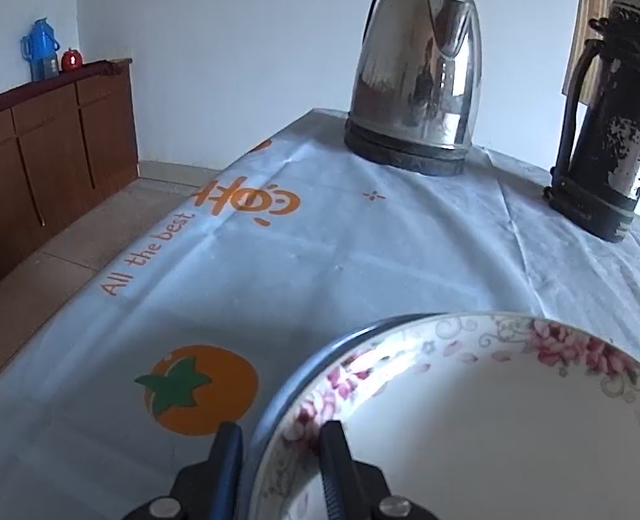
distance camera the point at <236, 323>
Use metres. It's roughly 0.21m from the lens.
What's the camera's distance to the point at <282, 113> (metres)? It's 1.84m away.
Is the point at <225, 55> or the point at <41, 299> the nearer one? Should be the point at <41, 299>.
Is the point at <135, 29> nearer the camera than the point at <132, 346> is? no
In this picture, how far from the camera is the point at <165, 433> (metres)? It's about 0.15m away.
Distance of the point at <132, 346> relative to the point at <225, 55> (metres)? Around 1.92m, point to point.
